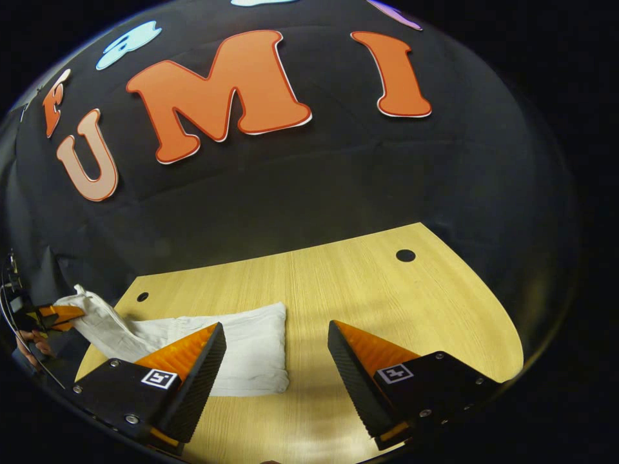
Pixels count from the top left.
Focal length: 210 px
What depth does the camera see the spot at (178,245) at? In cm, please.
56.2 centimetres
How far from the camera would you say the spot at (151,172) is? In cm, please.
38.1 centimetres
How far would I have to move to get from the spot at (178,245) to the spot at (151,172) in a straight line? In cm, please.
29.1 centimetres
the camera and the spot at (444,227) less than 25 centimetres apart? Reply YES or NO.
NO
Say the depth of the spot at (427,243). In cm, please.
53.0 centimetres
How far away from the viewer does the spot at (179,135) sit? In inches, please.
13.3 inches
